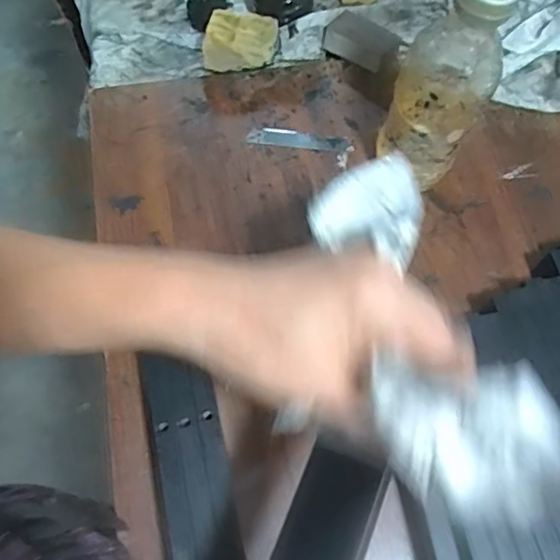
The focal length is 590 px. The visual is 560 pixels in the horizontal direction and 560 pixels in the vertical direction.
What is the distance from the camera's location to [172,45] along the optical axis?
620mm

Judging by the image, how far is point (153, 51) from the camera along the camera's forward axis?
24.38 inches

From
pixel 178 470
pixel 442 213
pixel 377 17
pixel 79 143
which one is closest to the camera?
pixel 178 470

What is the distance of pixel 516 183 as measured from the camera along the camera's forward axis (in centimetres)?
54.8

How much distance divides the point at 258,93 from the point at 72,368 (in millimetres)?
978

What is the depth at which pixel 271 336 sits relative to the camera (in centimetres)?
24.4

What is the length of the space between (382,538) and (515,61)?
43.9 centimetres

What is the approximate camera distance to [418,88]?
42.6 centimetres

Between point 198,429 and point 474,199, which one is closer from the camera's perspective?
point 198,429

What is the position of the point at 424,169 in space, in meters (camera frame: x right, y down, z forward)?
(0.124, -0.095, 0.503)

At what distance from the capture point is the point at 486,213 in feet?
1.76

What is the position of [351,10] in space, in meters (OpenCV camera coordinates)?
(0.074, -0.280, 0.609)

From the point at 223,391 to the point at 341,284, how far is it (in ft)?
0.81

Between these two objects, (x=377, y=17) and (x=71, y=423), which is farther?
(x=71, y=423)

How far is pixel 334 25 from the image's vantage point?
23.06 inches

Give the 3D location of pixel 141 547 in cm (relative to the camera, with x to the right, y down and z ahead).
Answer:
(-9.9, 19.0, 42.7)

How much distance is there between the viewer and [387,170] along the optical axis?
0.38m

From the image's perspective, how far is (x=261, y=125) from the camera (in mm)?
566

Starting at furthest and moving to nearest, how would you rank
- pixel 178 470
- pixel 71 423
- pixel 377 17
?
pixel 71 423 > pixel 377 17 > pixel 178 470

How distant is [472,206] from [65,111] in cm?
148.6

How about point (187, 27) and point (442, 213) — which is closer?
point (442, 213)

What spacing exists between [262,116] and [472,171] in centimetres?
20.6

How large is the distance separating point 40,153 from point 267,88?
4.281ft
